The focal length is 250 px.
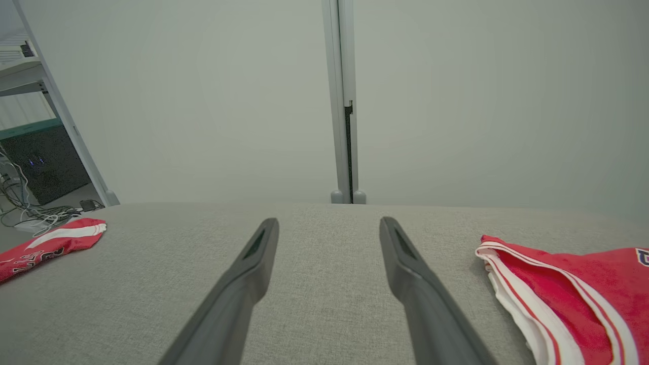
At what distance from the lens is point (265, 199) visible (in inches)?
33.61

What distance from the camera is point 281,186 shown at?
2.671 ft

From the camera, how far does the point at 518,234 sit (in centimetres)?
32.1

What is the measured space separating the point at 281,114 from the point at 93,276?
0.548 meters

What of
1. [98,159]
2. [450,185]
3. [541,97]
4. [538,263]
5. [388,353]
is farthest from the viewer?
[98,159]

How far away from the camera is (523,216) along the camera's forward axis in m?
0.364

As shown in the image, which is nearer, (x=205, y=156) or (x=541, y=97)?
(x=541, y=97)

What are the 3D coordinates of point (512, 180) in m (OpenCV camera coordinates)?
(0.486, -0.058, 0.644)

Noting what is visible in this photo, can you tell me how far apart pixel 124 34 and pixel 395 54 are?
0.757 metres

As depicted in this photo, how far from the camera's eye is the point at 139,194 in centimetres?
97.5

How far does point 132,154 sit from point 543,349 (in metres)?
1.149

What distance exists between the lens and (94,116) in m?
0.842

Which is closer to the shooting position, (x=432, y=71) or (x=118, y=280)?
(x=118, y=280)

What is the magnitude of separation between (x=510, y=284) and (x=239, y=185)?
0.786 meters

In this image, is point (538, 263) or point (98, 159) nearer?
point (538, 263)

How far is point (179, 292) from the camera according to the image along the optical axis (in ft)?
0.887

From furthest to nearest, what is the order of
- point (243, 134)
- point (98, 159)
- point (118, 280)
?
point (98, 159) > point (243, 134) > point (118, 280)

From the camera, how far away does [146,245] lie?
36.4cm

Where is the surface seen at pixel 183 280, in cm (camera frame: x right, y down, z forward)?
(-16.4, 9.0, 28.6)

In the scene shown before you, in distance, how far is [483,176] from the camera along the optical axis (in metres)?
0.656

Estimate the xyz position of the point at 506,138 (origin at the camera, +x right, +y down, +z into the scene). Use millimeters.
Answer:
(440, -158, 601)

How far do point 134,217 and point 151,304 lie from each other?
0.291 m

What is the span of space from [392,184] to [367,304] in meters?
0.538
